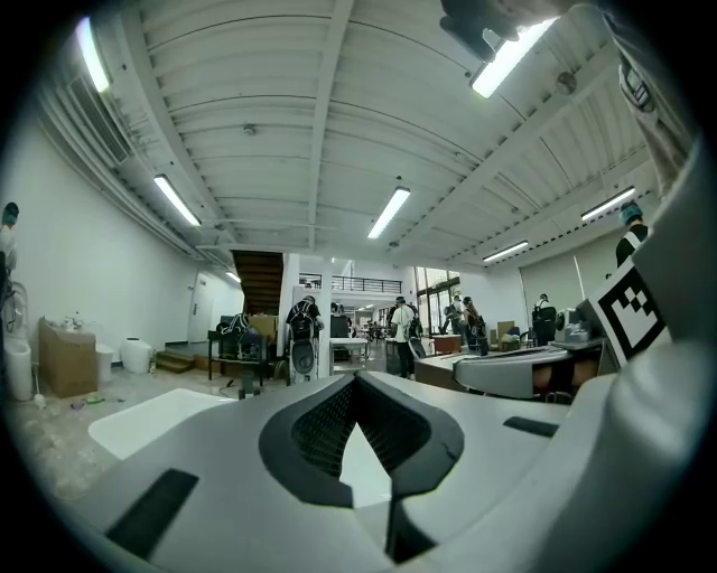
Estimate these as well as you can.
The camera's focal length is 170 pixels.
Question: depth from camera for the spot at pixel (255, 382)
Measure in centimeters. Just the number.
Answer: 253.4

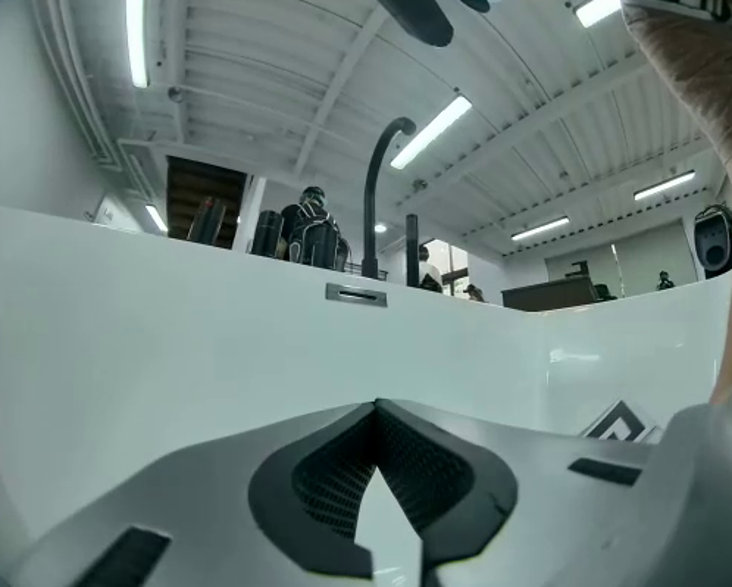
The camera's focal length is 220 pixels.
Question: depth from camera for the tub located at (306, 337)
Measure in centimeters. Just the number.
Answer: 31.1

